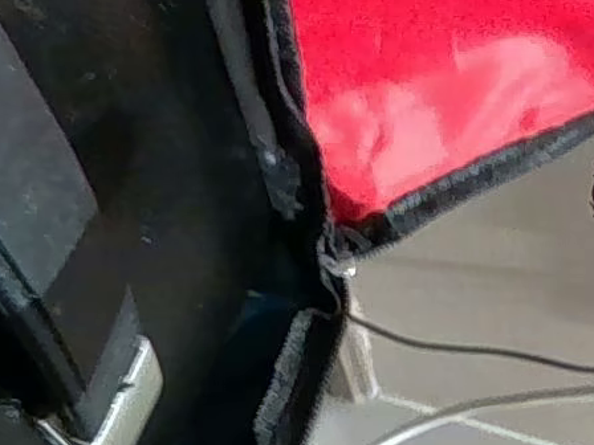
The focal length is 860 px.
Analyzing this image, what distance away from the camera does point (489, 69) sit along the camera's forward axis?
0.811 feet

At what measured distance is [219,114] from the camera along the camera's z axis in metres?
0.186

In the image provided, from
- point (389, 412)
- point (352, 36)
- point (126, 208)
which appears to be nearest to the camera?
point (126, 208)

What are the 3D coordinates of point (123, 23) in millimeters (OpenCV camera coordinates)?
(-30, -35, 148)

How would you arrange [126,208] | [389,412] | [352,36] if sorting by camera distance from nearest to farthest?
1. [126,208]
2. [352,36]
3. [389,412]

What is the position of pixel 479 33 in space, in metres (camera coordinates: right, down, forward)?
(0.048, -0.051, 0.238)

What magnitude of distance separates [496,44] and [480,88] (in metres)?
0.013

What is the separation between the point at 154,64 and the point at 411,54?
0.310ft

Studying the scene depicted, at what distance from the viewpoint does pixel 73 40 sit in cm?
13.7

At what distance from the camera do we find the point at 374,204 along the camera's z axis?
0.255 meters

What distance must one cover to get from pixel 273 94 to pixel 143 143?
0.040m

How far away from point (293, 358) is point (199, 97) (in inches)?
2.95

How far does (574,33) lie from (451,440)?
1.659 ft

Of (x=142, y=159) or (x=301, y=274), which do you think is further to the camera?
(x=301, y=274)

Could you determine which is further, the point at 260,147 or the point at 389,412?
the point at 389,412

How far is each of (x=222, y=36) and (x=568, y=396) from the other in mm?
525

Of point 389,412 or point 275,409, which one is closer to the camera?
point 275,409

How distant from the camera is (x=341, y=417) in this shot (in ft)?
2.397

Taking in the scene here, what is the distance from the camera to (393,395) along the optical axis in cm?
73.8

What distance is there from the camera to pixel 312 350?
22.1 cm

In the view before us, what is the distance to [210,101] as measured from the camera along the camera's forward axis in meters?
0.181

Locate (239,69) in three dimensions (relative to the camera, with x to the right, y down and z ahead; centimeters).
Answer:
(-1.3, -3.3, 18.5)

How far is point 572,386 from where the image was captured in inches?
24.37
